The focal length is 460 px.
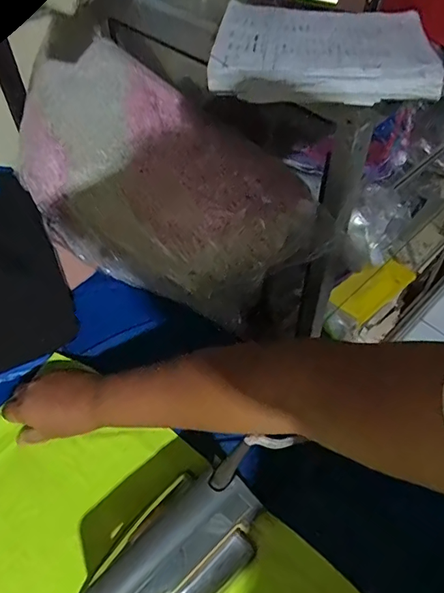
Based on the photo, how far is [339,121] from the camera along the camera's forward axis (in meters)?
0.424

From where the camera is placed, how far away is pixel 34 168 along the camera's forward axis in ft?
1.834

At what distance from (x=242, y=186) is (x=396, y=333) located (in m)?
1.089

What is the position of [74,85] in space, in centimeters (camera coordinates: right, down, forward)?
(-18.2, -26.0, 55.0)

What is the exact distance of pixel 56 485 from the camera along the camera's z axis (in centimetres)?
48.8

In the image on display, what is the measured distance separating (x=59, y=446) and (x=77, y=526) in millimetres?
84

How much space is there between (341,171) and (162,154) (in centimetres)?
19.5

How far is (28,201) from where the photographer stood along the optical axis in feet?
1.914

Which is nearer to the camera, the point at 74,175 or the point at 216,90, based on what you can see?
the point at 216,90

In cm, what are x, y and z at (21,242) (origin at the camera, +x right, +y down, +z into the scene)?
(-24.8, -6.8, 56.5)

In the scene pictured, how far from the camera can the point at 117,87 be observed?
0.546 m

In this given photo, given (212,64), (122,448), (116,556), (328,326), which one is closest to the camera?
(212,64)

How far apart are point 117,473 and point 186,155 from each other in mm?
350

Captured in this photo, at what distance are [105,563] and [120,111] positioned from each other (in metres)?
0.491

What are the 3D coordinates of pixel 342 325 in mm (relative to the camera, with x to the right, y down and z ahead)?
(273, 65, 1042)

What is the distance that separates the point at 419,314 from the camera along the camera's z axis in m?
1.602

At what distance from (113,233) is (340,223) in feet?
0.892

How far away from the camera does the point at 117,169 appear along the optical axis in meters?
0.520

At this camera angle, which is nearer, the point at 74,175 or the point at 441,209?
the point at 74,175

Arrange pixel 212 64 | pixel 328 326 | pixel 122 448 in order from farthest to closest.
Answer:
pixel 328 326 > pixel 122 448 > pixel 212 64

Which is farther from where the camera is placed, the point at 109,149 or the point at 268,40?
the point at 109,149

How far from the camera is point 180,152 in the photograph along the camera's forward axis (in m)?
0.492

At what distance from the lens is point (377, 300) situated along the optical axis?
1218mm
